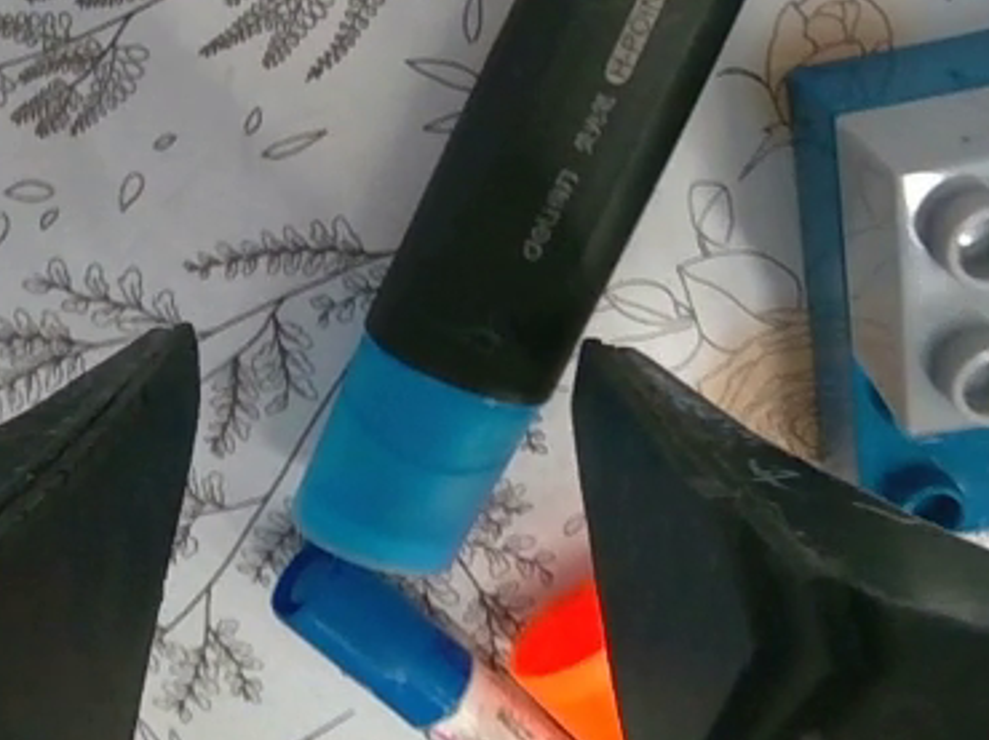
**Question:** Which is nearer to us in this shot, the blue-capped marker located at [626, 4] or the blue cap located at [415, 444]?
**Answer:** blue-capped marker

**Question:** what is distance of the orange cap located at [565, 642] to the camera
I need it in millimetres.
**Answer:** 177

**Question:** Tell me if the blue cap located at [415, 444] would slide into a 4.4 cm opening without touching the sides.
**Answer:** Yes.

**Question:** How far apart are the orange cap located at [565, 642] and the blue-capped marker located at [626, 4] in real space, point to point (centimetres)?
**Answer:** 10.0

